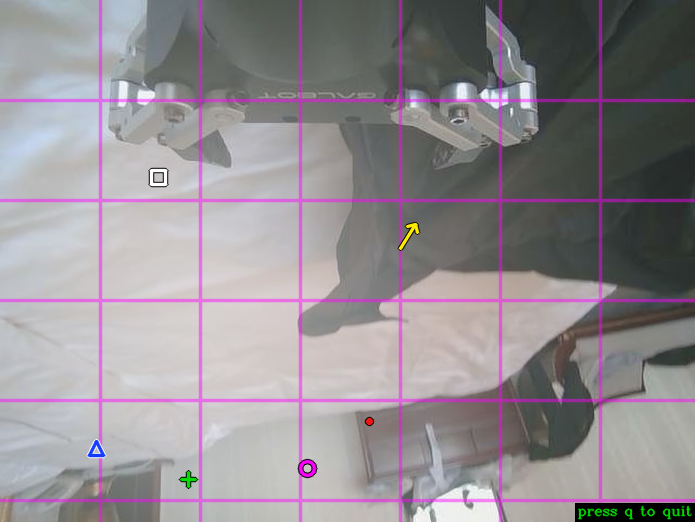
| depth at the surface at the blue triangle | 1.12 meters. |
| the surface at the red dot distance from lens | 2.99 meters. |
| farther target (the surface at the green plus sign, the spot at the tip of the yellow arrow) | The surface at the green plus sign. |
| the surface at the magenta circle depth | 3.30 meters. |
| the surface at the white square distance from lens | 0.37 meters. |
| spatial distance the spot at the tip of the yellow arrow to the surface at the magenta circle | 3.35 meters. |
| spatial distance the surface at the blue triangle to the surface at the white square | 1.08 meters. |
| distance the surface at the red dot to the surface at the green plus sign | 1.54 meters. |
